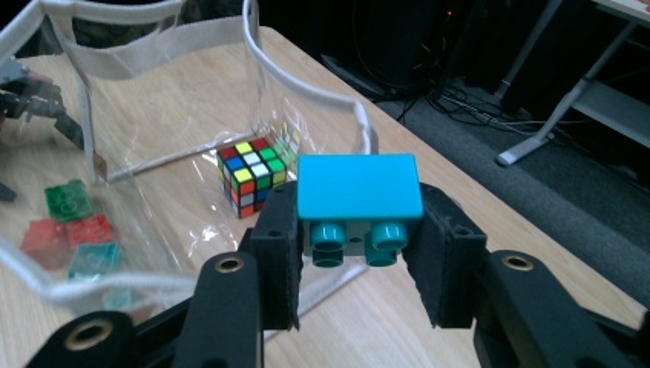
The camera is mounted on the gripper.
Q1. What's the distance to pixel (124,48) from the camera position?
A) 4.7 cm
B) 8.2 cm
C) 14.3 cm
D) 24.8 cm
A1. D

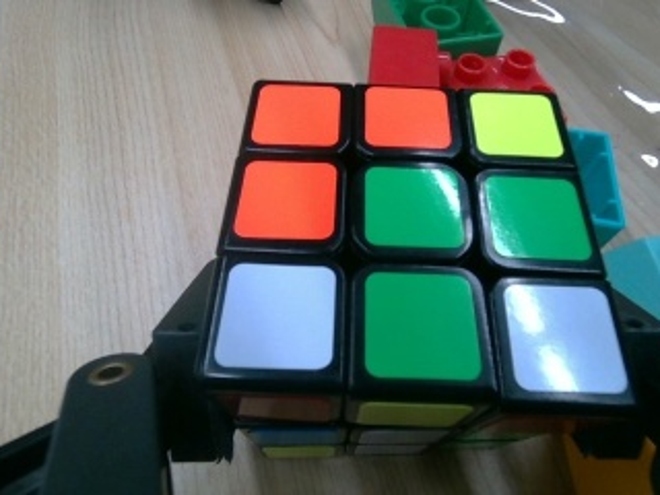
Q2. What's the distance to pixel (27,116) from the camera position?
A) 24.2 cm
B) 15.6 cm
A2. B

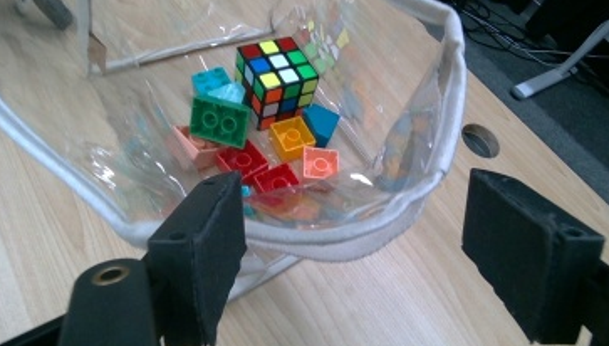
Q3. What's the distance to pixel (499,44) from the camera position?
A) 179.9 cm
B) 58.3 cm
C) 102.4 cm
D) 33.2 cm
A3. A

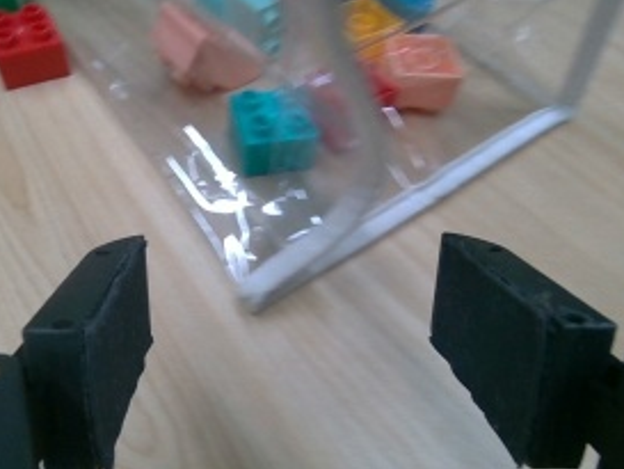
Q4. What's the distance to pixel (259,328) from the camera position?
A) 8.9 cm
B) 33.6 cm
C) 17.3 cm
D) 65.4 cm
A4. C

